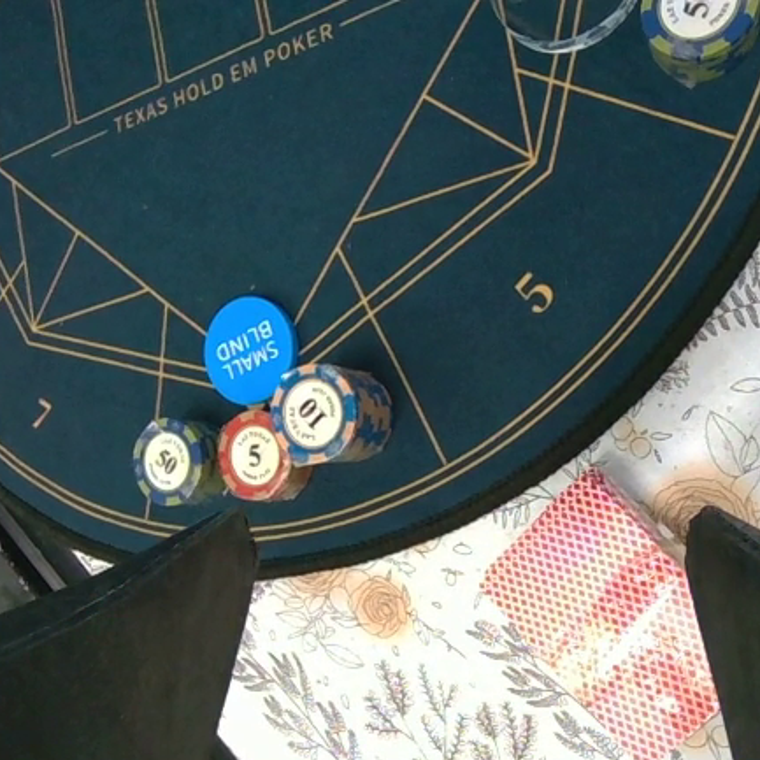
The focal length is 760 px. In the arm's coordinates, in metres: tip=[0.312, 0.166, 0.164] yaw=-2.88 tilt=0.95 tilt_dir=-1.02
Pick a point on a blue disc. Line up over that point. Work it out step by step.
Blue disc: at (250, 332)
Going straight down, the gripper lands at: (618, 485)
Offset right in the image ≈ -0.170 m
Offset up in the image ≈ 0.068 m
Image right, in the arm's axes = (cos(yaw), sin(yaw)) = (cos(-2.88), sin(-2.88)) = (-0.966, -0.259)
Image up, in the arm's axes = (-sin(yaw), cos(yaw)) = (0.259, -0.966)
Move = offset right × image right + offset up × image up = -0.170 × (-0.966, -0.259) + 0.068 × (0.259, -0.966) = (0.182, -0.022) m
Target = tip + move = (0.312, 0.166) + (0.182, -0.022) = (0.494, 0.144) m
Distance to move = √(0.182² + (-0.022)²) = 0.183 m
Lined up to begin with (within 0.02 m)? 0.183 ≥ 0.02, so no
